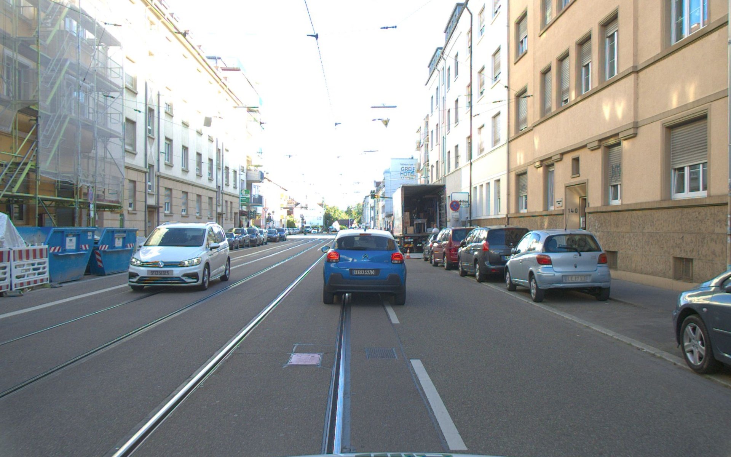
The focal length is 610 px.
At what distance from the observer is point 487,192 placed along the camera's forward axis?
115 ft

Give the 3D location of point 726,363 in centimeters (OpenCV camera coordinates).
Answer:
(383, 143, 663)

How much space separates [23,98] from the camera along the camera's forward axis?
2356cm

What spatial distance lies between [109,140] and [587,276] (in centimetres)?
2128

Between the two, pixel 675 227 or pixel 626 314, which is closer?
pixel 626 314

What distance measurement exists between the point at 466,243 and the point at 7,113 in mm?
16788

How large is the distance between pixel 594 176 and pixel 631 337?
11.7 m

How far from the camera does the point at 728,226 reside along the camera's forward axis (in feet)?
41.0

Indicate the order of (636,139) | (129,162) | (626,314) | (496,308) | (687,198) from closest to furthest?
(626,314) < (496,308) < (687,198) < (636,139) < (129,162)

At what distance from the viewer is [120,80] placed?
27.8 meters

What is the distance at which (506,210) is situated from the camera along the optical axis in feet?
99.8

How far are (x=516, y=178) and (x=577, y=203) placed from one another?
7.22 metres

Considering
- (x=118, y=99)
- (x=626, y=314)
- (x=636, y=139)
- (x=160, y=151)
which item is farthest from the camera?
(x=160, y=151)

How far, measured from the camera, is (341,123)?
25.2m

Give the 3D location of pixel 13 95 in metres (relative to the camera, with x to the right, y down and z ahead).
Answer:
(-13.31, -4.58, 22.86)

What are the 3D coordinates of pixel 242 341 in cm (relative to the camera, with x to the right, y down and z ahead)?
(-176, 151, 840)

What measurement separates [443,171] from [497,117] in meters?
18.9

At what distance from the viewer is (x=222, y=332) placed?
29.3 feet

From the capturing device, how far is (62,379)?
629 centimetres

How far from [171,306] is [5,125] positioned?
1441cm

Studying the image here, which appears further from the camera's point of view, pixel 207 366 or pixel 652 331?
pixel 652 331

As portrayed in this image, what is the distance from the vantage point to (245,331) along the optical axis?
9.11 metres

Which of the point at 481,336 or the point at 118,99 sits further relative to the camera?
the point at 118,99
